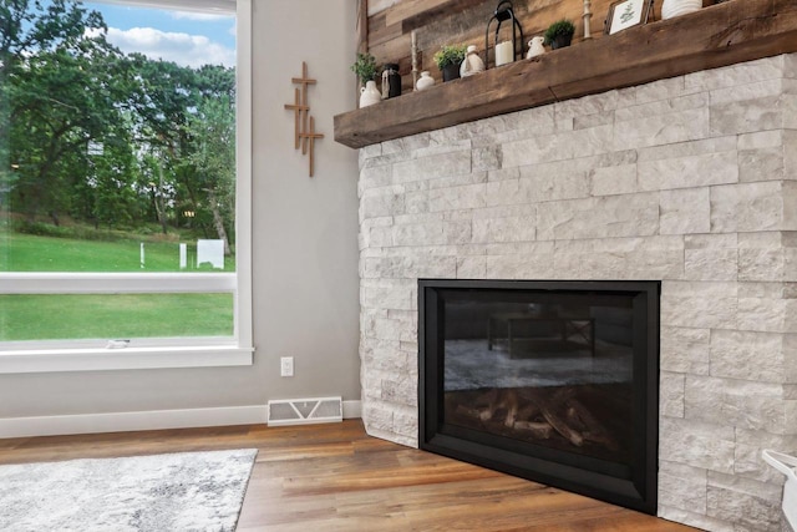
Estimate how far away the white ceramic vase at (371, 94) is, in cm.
223.8
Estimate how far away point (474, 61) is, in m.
1.92
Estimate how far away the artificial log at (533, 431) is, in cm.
196.1
